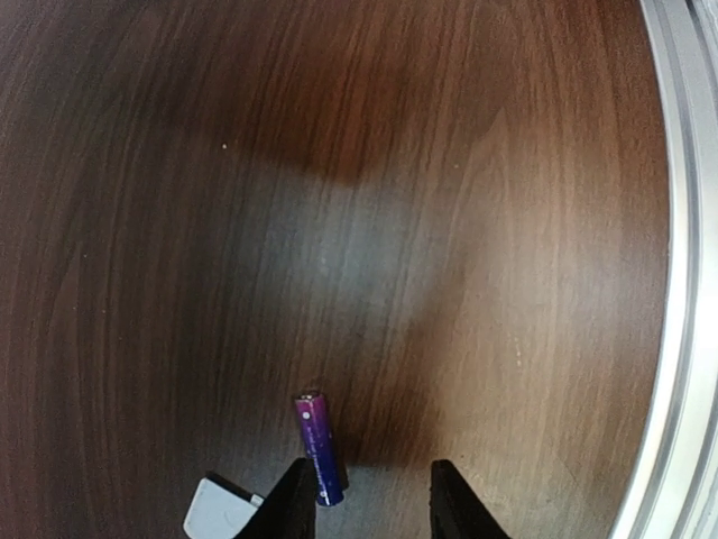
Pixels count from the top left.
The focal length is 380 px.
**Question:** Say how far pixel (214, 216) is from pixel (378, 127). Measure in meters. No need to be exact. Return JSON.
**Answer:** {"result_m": 0.07}

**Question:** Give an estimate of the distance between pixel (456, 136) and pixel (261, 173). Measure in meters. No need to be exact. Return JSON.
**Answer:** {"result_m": 0.08}

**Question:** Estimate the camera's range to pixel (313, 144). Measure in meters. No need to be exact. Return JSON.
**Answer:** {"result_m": 0.14}

